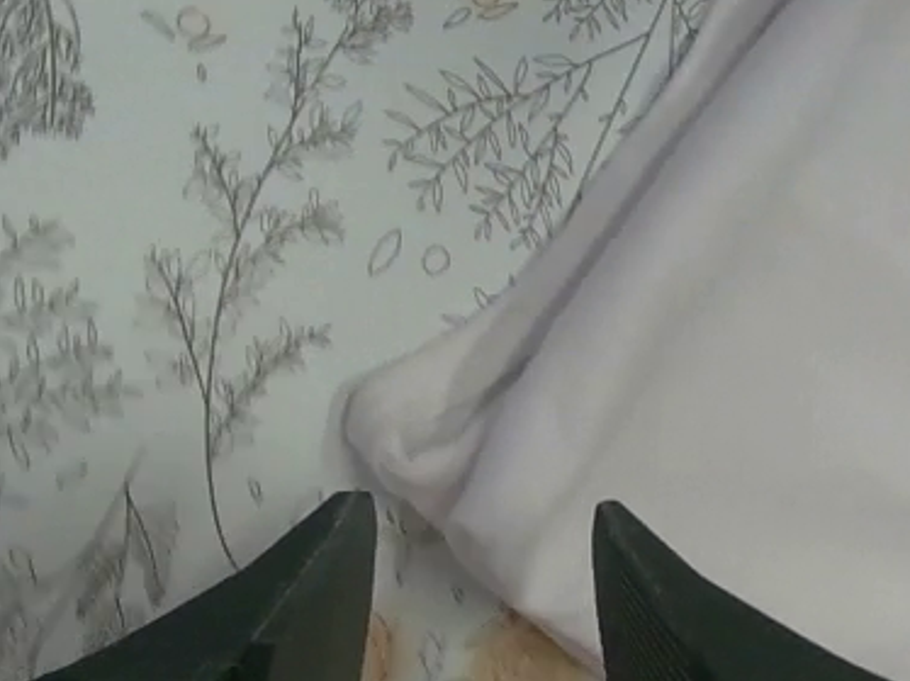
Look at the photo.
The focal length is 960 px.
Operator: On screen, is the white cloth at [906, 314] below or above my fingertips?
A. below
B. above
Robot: B.
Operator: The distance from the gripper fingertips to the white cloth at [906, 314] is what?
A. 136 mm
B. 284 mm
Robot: A.
